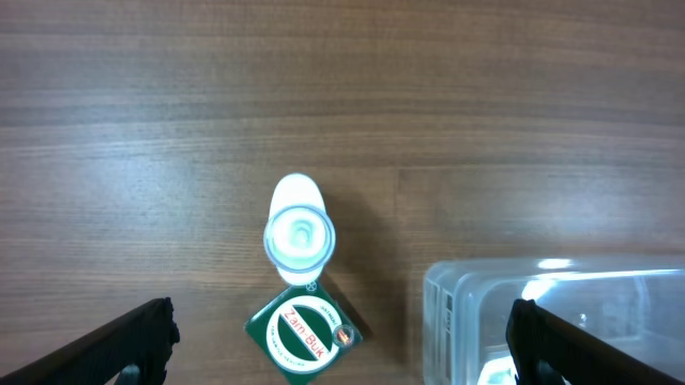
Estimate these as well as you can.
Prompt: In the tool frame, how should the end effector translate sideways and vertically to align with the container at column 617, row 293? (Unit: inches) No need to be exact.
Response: right by 10 in, then down by 6 in

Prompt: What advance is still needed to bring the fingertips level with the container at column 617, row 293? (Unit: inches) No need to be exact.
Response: 7 in

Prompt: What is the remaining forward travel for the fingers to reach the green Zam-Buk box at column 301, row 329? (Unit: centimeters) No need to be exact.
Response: 11 cm

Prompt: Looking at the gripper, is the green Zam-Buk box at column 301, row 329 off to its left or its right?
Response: left

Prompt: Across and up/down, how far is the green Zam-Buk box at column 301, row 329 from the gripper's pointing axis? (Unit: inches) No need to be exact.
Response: left by 1 in, then down by 5 in

